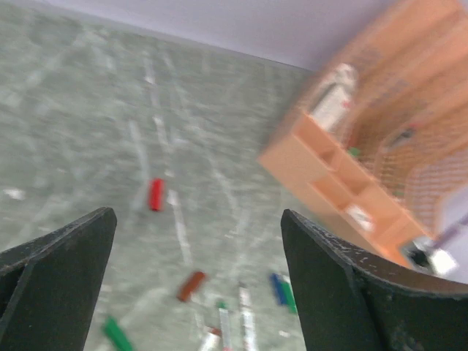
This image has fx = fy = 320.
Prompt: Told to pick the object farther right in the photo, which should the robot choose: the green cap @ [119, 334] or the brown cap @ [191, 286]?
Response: the brown cap

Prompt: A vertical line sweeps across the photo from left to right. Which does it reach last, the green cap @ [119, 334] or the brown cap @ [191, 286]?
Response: the brown cap

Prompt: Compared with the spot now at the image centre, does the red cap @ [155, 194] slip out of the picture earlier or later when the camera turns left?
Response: later

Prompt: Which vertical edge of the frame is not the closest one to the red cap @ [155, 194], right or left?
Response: right

